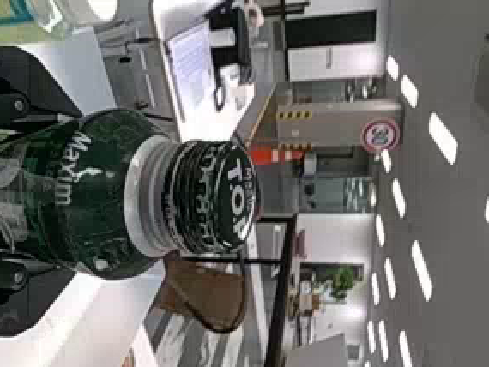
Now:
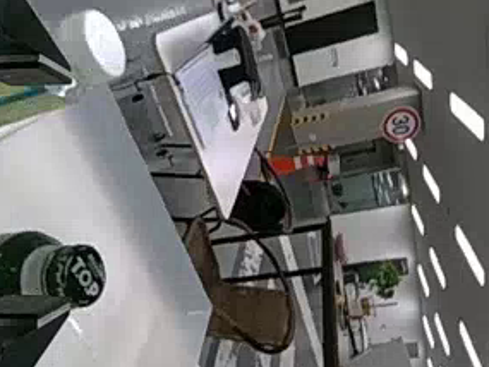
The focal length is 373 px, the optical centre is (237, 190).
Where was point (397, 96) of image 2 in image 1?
[381, 108]
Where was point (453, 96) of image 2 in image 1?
[434, 117]
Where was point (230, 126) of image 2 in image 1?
[214, 106]
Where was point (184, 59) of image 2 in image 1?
[178, 28]
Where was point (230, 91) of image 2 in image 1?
[220, 71]
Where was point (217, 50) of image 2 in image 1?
[212, 27]
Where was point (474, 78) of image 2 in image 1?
[455, 103]
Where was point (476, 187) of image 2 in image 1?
[438, 207]
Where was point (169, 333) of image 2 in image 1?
[119, 290]
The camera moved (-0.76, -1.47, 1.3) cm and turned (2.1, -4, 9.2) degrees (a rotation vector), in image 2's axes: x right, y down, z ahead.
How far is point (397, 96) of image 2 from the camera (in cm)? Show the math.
Same point in image 1: (381, 108)
Lens distortion: small
Without the rotation = (381, 108) rotated by (-2.1, 4, -9.2) degrees = (396, 96)
Shift in x = 396 - 397 = -1 px, too small to triangulate
Depth by eye ≈ 742.0 cm
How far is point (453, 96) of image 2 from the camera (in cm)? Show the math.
Same point in image 1: (434, 117)
Lens distortion: small
Without the rotation = (434, 117) rotated by (-2.1, 4, -9.2) degrees = (453, 95)
Shift in y = 95 - 96 = -1 px, too small to triangulate
Depth by eye ≈ 517.7 cm
